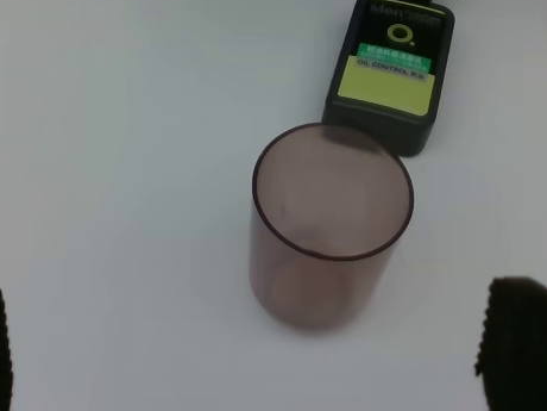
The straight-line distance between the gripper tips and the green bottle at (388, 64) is 33.3 centimetres.
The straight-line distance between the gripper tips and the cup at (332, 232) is 26.7 centimetres.
